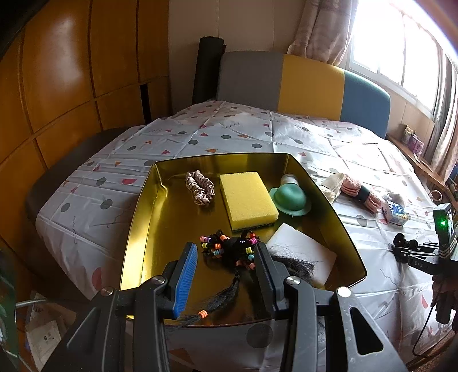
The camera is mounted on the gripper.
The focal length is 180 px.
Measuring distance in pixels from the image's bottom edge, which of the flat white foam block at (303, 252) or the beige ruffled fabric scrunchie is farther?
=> the beige ruffled fabric scrunchie
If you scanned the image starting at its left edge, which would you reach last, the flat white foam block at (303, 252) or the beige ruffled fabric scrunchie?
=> the flat white foam block
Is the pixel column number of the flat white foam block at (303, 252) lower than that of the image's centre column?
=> no
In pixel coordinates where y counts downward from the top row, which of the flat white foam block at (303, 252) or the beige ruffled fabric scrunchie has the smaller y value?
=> the beige ruffled fabric scrunchie
